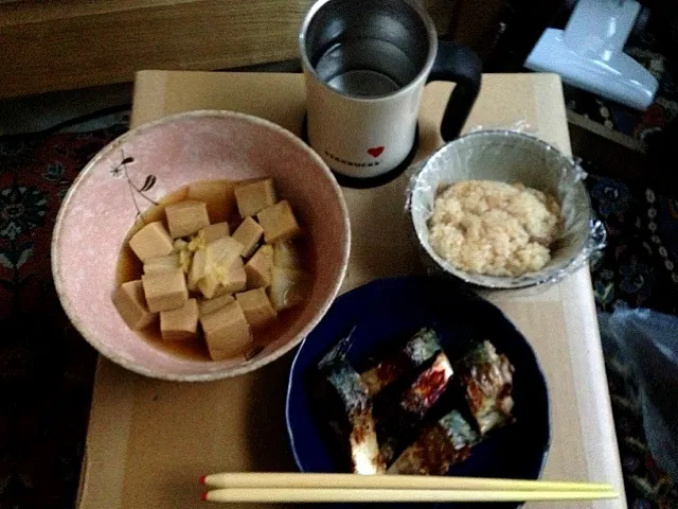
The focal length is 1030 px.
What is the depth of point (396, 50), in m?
0.620
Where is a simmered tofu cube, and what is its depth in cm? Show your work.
Pixel: (227, 332)
Endpoints: (225, 305), (229, 357)
Size in the image = sqrt((229 - 225)**2 + (357 - 305)**2) = 52 px
True size ~ 2.9 cm
Distance = focal length * true size / size in the image = 1030 * 2.9 / 52 = 57.4 cm
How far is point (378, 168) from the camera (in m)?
0.645
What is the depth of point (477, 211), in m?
0.622
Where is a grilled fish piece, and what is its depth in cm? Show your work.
Pixel: (351, 410)
Endpoints: (332, 349), (370, 473)
Size in the image = sqrt((370 - 332)**2 + (473 - 349)**2) = 130 px
True size ~ 7.2 cm
Distance = focal length * true size / size in the image = 1030 * 7.2 / 130 = 57.0 cm
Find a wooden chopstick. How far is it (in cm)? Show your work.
Pixel: (393, 494)
Endpoints: (202, 494), (616, 494)
Size in the image = 616 - 202 = 414 px
True size ~ 21.7 cm
Distance = focal length * true size / size in the image = 1030 * 21.7 / 414 = 54.0 cm
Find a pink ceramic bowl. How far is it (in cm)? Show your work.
Pixel: (164, 175)
Endpoints: (54, 279), (327, 169)
Size in the image = sqrt((327 - 54)**2 + (279 - 169)**2) = 294 px
True size ~ 16.9 cm
Distance = focal length * true size / size in the image = 1030 * 16.9 / 294 = 59.2 cm
